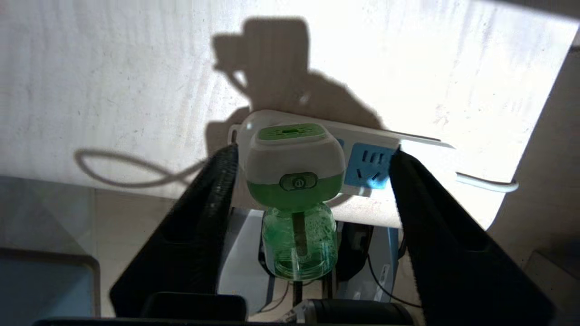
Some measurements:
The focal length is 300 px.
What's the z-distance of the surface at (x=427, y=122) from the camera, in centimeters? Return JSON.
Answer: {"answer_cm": 24.2}
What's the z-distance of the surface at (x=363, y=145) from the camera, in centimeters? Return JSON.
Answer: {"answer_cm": 21.2}
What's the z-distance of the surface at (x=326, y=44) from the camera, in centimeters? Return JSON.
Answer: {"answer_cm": 22.1}
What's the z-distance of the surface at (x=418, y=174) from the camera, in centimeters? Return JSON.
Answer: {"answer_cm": 10.3}
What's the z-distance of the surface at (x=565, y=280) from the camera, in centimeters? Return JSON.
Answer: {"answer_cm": 100.2}
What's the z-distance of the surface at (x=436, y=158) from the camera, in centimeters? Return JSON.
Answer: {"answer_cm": 22.6}
